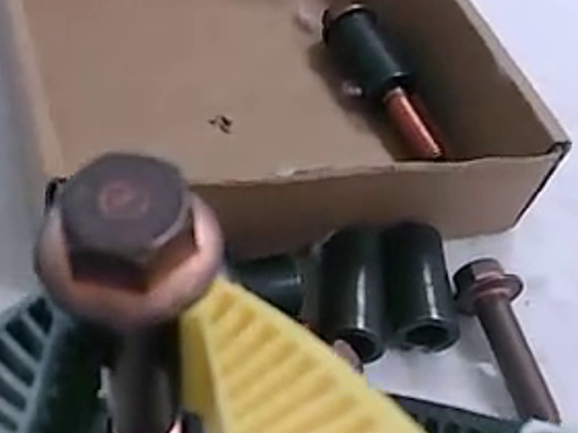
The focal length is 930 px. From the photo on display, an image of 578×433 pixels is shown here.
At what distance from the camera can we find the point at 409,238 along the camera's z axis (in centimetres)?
30.1

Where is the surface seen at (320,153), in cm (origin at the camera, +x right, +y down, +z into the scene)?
(1.2, -2.3, 33.9)

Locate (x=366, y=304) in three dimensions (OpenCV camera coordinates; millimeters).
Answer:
(22, 25, 281)

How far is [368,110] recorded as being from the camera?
36.0 cm

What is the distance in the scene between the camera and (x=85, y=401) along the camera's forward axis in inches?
4.38

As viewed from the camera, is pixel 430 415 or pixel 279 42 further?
pixel 279 42

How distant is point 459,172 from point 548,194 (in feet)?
0.218

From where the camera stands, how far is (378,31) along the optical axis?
0.364 m

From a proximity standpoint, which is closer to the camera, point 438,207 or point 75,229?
point 75,229

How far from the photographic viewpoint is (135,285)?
0.110 meters

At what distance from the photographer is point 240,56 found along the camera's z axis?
36.5cm

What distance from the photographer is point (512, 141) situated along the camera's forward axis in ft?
1.057

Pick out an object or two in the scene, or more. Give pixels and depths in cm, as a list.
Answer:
- bolt (126, 225): 10.9 cm

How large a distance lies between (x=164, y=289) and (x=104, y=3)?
0.281 metres

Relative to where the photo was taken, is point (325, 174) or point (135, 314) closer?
point (135, 314)

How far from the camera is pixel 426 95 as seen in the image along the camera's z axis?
36.2 cm

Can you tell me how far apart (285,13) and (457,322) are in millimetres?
162

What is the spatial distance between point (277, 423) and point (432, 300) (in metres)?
0.190
